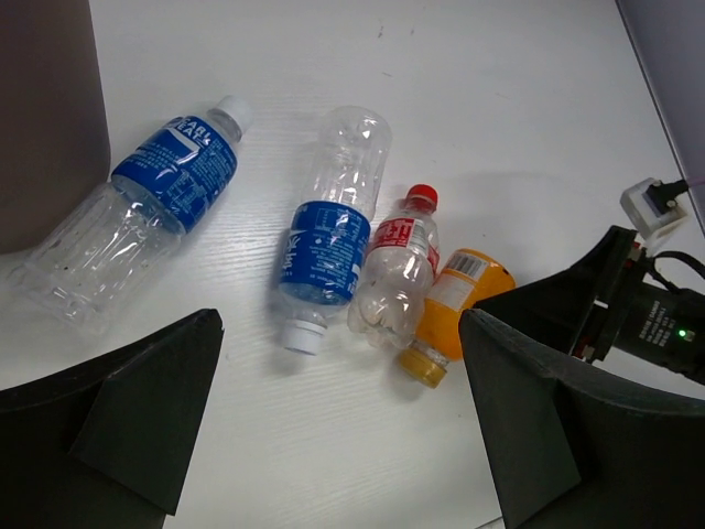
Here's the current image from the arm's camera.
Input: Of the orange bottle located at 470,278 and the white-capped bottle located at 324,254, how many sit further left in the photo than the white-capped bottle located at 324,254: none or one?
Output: none
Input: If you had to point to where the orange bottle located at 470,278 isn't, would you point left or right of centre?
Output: left
